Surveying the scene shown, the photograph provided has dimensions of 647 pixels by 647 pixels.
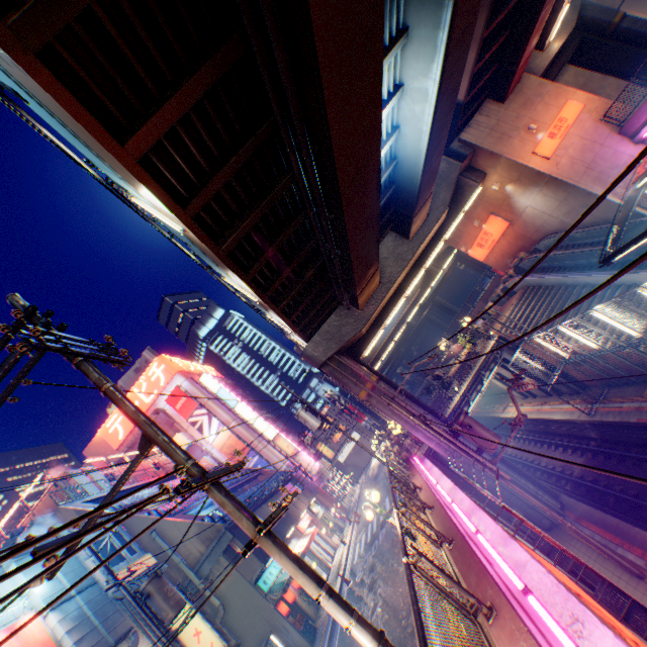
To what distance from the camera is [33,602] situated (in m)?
12.2

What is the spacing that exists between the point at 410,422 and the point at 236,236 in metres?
13.9

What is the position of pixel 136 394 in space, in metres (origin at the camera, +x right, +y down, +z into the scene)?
(-25.91, 9.90, 44.94)

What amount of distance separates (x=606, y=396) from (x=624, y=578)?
1003 centimetres

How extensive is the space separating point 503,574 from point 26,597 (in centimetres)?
1613

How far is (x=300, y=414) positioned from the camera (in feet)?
66.2

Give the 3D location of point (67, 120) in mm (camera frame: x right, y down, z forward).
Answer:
(-3936, -3113, 4969)

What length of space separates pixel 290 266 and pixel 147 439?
27.7ft

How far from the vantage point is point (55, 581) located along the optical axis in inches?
509

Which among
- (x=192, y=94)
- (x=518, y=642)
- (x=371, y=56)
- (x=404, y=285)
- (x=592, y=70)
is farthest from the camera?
(x=592, y=70)

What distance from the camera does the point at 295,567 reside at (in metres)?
3.89

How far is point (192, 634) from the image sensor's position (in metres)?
14.2

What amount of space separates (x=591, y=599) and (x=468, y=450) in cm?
583

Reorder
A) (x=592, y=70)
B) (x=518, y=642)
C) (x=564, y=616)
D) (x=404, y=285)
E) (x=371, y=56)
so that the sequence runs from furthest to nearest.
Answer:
1. (x=592, y=70)
2. (x=404, y=285)
3. (x=371, y=56)
4. (x=564, y=616)
5. (x=518, y=642)

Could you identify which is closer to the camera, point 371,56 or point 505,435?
point 371,56

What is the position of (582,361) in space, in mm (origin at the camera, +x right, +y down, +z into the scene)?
(14603, 2135, 18219)

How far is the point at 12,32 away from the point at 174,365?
1833 inches

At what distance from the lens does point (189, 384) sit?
44.3 m

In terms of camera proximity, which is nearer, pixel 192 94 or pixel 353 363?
pixel 192 94

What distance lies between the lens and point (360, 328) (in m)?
19.2

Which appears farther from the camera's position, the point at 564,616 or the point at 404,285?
the point at 404,285

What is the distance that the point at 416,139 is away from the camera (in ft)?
42.6

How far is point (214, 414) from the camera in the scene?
42.6m
